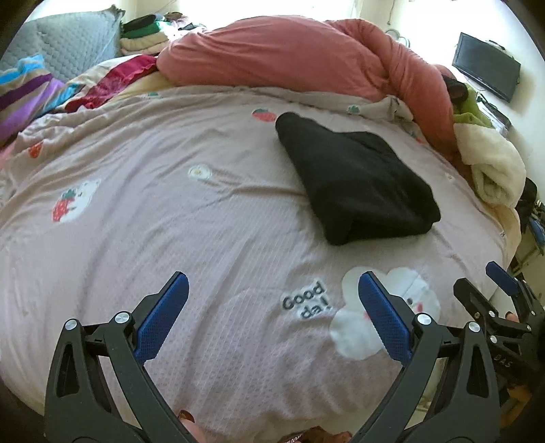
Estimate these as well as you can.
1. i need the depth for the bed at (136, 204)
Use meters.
0.215 meters
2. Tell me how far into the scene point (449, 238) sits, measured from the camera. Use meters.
0.253 meters
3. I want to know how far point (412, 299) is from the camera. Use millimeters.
177 millimeters
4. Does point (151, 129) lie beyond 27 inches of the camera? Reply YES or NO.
NO
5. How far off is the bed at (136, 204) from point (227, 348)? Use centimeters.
19.1 centimeters
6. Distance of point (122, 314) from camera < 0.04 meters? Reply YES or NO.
NO
